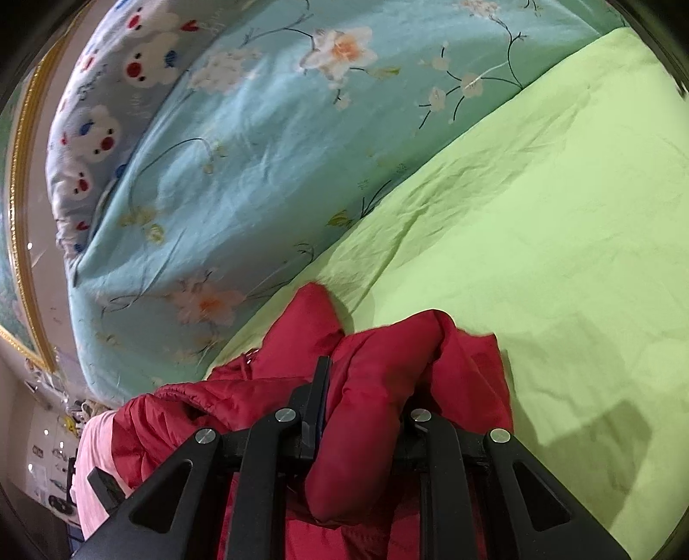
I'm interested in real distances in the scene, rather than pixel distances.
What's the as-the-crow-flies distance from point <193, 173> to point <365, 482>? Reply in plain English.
From point <193, 173> to point <365, 482> it is 27.0 cm.

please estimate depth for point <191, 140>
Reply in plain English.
From where the picture was taken, point <191, 140> is about 18.9 cm away.

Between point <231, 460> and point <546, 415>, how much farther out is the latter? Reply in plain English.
Compared with point <231, 460>, point <546, 415> is farther from the lens by 5.2 cm.

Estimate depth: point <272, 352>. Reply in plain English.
The z-distance from the camera to point <272, 352> is 25.8 cm.

